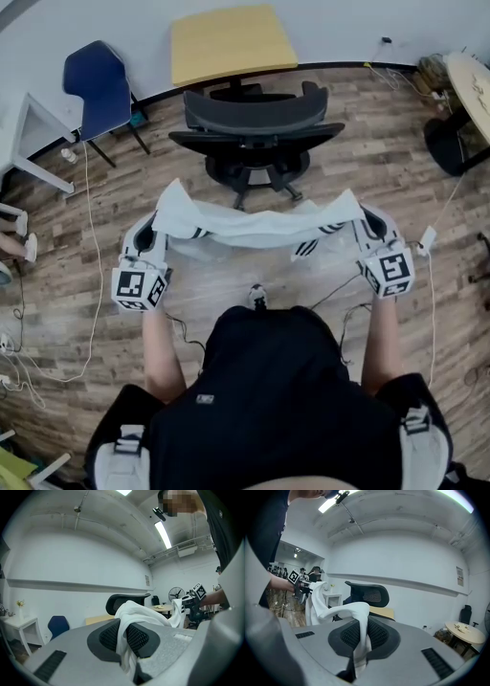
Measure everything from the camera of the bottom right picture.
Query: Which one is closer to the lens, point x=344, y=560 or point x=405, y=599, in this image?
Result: Point x=405, y=599
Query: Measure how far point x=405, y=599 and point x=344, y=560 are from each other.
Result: 235 centimetres
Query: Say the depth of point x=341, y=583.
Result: 208 centimetres
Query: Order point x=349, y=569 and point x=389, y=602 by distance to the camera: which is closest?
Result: Point x=389, y=602
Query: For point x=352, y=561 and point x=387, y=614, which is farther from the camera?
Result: Point x=352, y=561
